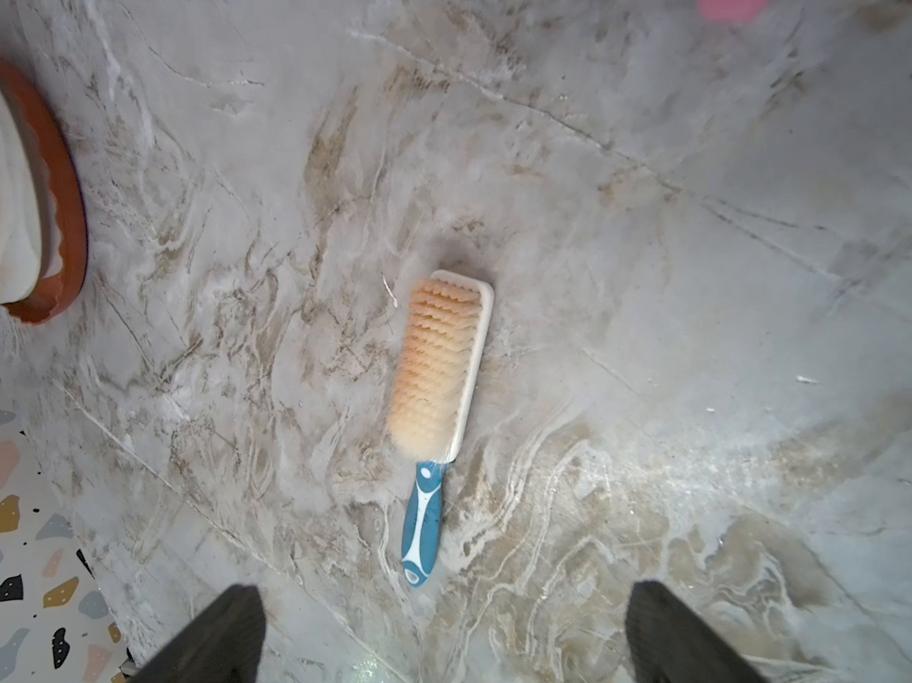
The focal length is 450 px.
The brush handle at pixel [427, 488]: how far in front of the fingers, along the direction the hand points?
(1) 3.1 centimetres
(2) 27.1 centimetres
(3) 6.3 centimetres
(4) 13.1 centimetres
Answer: 4
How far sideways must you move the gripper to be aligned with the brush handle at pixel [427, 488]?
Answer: 1.3 centimetres to the left
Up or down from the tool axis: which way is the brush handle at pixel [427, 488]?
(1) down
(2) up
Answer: 1
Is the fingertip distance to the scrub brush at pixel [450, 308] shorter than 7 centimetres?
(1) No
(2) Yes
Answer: 1
